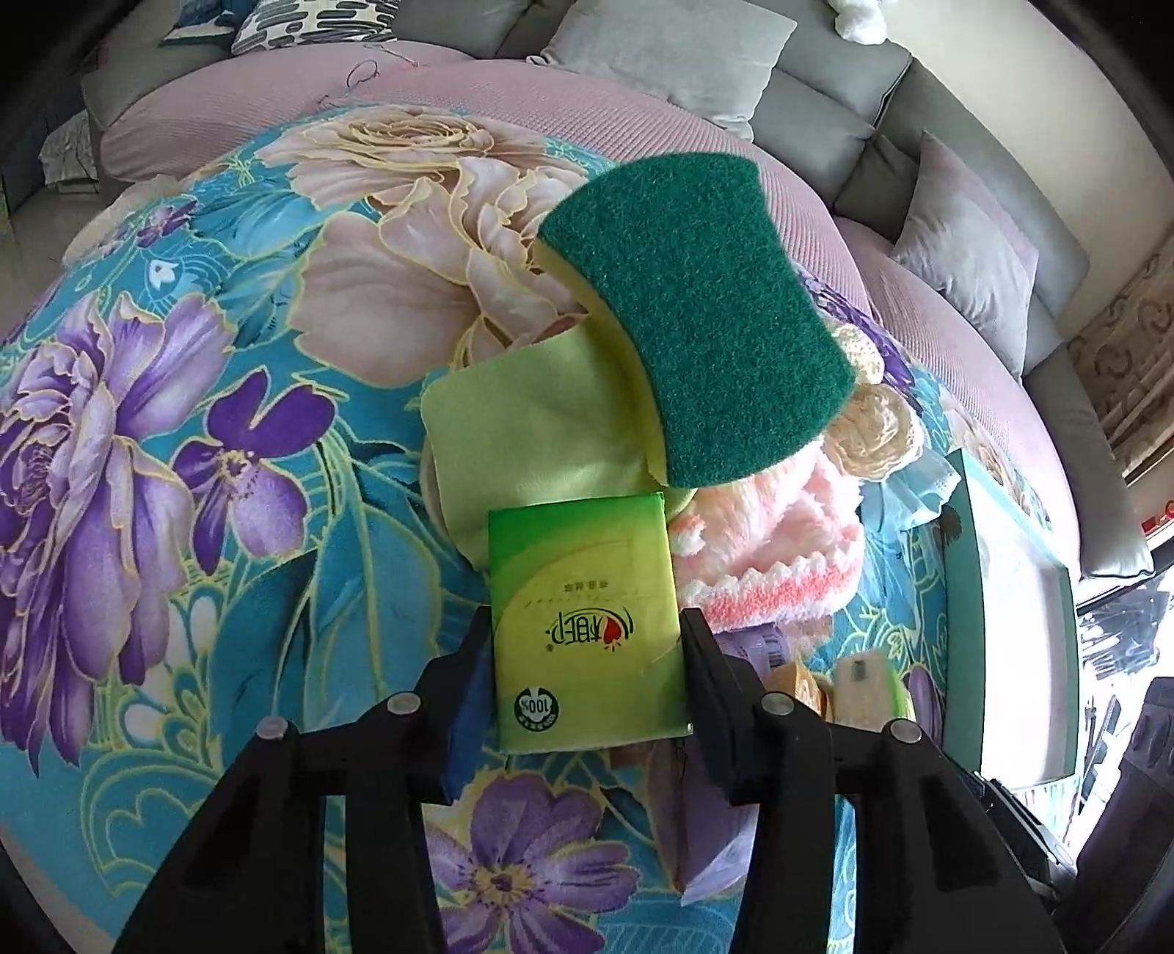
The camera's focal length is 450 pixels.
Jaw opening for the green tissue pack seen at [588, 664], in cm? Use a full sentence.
A grasp on the green tissue pack seen at [588, 664] requires a jaw opening of about 4.4 cm.
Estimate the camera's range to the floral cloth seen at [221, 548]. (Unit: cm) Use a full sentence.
In camera coordinates, the floral cloth seen at [221, 548] has a depth of 10.5 cm.
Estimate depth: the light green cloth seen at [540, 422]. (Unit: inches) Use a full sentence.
In camera coordinates, the light green cloth seen at [540, 422] has a depth of 5.1 in.
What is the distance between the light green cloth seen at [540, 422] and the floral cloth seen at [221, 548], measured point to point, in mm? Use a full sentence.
As the crow flies, the light green cloth seen at [540, 422] to the floral cloth seen at [221, 548] is 109 mm.
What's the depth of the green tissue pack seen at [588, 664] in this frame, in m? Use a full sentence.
The green tissue pack seen at [588, 664] lies at roughly 0.100 m from the camera.
